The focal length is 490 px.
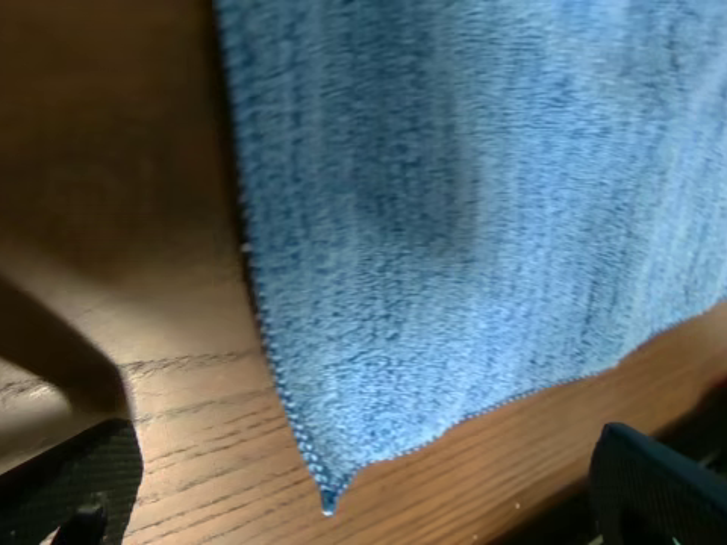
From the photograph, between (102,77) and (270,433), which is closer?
(102,77)

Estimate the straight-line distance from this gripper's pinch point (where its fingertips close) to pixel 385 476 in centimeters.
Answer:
6.6

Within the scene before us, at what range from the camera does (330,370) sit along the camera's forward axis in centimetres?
12.3

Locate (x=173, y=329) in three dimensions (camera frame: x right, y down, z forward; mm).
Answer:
(-39, 12, 100)

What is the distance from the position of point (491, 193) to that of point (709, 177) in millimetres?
118

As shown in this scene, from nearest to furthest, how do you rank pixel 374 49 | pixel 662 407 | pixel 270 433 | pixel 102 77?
1. pixel 102 77
2. pixel 374 49
3. pixel 270 433
4. pixel 662 407

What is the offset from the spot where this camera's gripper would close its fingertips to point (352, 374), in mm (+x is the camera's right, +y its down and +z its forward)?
(-1, -7, 32)

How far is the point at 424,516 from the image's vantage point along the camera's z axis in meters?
0.172

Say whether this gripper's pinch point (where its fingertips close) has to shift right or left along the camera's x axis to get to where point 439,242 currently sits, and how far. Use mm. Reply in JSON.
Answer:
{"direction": "right", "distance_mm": 22}

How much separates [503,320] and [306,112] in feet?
0.302

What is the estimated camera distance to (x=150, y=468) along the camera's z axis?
108 millimetres

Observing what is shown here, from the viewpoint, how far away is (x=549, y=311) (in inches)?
6.53

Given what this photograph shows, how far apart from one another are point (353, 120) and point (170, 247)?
4.5 cm

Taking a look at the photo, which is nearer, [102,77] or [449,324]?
[102,77]

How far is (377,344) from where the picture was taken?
129mm

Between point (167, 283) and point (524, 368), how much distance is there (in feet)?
0.405

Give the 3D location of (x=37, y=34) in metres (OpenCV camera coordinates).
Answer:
(-0.049, -0.036, 0.073)

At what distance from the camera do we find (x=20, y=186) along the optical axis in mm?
78

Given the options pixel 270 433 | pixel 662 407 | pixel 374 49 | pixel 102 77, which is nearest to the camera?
pixel 102 77

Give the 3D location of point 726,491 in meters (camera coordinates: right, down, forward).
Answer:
(0.049, 0.030, 0.067)

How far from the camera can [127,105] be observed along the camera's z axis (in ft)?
0.269

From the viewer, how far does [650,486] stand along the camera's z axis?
0.252ft

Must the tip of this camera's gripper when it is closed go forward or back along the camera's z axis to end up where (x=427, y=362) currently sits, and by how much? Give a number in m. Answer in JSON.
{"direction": "forward", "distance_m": 0.046}

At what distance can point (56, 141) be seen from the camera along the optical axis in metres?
0.079

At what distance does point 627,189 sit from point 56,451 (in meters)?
0.173

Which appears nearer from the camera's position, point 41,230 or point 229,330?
point 41,230

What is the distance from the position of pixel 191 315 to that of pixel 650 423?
246 mm
